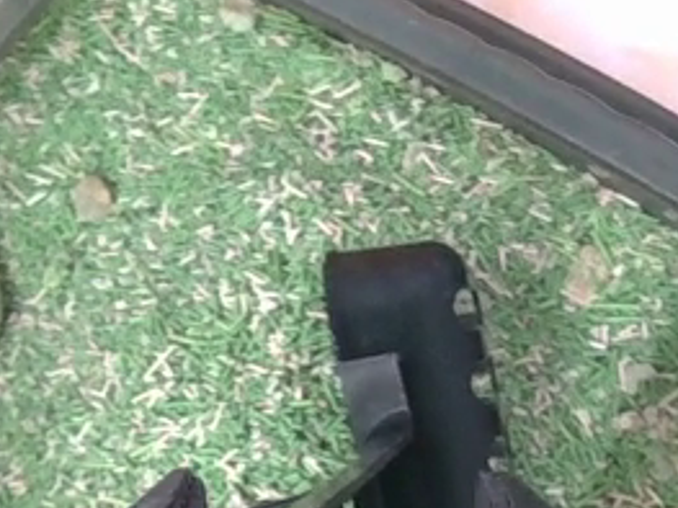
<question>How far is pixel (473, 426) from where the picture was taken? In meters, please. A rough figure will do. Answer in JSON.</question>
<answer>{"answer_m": 0.23}</answer>
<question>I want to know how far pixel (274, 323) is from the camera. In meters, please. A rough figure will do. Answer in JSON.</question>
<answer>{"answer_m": 0.29}</answer>
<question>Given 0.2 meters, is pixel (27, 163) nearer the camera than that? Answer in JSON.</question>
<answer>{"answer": false}</answer>
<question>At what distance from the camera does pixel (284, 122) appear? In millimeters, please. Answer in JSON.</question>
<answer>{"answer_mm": 326}</answer>
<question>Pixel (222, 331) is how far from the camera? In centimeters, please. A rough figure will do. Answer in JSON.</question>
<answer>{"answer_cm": 30}</answer>
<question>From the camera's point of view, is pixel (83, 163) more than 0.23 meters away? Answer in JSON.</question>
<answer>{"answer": true}</answer>
